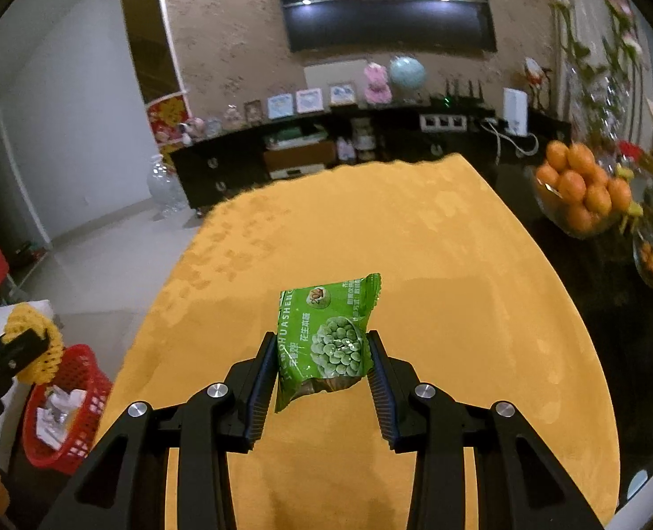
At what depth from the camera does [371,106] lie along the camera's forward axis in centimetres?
110.2

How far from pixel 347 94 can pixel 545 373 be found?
131.3cm

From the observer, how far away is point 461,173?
490mm

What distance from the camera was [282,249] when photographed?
14.73 inches

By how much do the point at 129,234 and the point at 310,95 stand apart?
1.542m

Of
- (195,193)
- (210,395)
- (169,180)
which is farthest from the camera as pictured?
(169,180)

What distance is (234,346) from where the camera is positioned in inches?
9.98

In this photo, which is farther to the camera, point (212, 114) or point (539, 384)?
point (212, 114)

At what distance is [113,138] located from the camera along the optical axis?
4.977ft

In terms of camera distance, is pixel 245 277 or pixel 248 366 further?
pixel 245 277

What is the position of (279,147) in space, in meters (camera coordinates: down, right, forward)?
(-0.592, -0.235, 1.283)

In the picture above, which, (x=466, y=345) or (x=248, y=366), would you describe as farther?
(x=466, y=345)

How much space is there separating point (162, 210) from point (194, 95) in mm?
828

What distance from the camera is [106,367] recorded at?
2.345 feet

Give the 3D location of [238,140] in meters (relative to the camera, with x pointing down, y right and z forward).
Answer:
(-0.616, -0.428, 1.207)

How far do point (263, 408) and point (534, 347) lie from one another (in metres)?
0.240

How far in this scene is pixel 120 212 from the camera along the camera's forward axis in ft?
6.321

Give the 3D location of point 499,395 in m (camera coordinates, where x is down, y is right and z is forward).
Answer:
(0.103, 0.140, 0.169)

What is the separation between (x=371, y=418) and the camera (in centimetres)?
18.2

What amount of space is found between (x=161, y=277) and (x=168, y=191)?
81.8 centimetres

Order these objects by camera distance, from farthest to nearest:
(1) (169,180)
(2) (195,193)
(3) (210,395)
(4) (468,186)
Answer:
1. (1) (169,180)
2. (2) (195,193)
3. (4) (468,186)
4. (3) (210,395)

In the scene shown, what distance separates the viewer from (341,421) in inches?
7.22

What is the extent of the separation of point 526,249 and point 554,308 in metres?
0.101
